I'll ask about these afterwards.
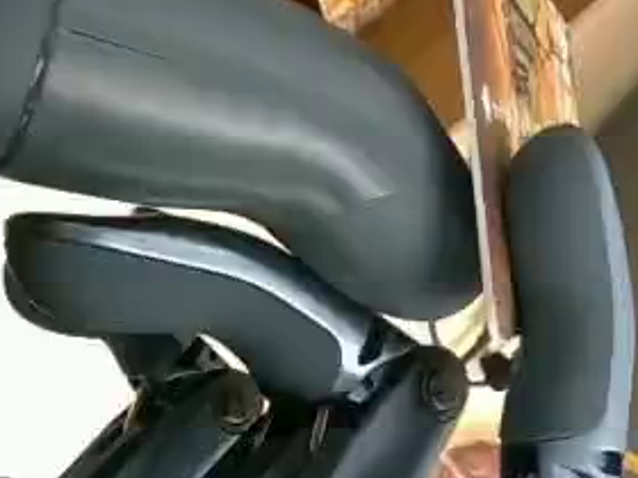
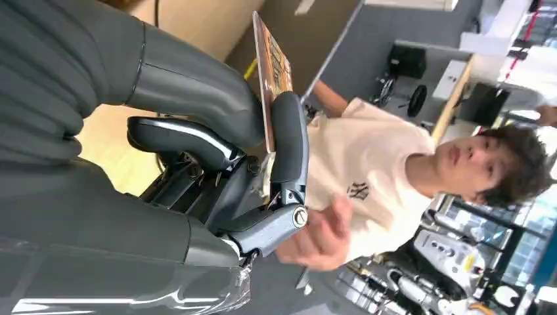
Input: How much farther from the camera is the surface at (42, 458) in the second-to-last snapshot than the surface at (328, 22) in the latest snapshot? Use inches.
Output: 4.9 inches
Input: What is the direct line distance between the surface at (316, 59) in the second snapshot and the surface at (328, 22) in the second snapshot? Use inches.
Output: approx. 2.4 inches
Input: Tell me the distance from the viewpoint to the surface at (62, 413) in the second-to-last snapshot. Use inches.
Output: approx. 18.7 inches
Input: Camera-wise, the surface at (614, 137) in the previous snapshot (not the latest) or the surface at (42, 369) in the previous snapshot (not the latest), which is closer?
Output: the surface at (42, 369) in the previous snapshot (not the latest)
